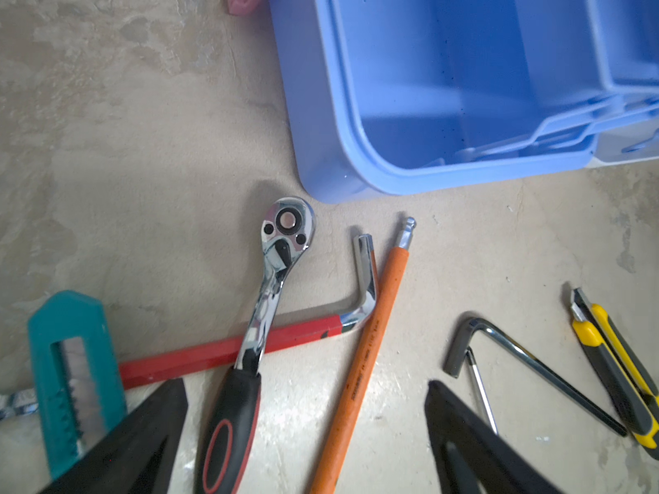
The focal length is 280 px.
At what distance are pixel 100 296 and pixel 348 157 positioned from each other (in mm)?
125

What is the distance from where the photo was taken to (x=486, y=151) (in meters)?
0.131

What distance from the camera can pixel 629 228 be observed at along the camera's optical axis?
0.309 meters

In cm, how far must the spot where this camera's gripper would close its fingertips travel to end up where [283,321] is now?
6.2

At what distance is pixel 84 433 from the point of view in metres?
0.099

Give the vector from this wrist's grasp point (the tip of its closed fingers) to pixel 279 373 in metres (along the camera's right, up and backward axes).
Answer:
(-0.018, -0.017, -0.057)

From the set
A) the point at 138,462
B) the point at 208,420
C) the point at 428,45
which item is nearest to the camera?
the point at 138,462

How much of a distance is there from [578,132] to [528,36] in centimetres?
5.0

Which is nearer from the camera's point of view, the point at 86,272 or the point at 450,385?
the point at 86,272

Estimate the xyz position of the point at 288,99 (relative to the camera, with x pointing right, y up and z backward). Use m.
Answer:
(-0.025, 0.081, -0.157)

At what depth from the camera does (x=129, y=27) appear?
129mm

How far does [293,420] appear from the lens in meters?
0.153

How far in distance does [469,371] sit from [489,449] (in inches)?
6.19

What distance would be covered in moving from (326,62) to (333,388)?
0.153 metres

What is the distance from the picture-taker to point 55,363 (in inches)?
3.71

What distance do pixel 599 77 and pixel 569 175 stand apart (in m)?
0.200

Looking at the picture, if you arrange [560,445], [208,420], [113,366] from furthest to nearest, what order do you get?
[560,445] > [208,420] > [113,366]

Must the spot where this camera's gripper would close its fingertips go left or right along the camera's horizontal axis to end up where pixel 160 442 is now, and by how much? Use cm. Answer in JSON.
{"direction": "left", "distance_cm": 3.9}

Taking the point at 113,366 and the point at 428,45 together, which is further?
the point at 428,45

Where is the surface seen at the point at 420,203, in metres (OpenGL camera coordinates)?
(0.062, 0.029, -0.199)

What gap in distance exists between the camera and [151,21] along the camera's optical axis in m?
0.134

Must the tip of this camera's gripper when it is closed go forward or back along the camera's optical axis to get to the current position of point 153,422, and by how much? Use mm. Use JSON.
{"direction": "back", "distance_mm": 22}

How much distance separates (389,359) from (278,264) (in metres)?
0.097

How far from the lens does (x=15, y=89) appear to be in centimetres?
10.9

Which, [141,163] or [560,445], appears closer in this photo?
[141,163]

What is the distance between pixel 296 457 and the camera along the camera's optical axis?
6.02 inches

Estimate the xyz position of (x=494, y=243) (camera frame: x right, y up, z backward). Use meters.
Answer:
(0.126, 0.003, -0.228)
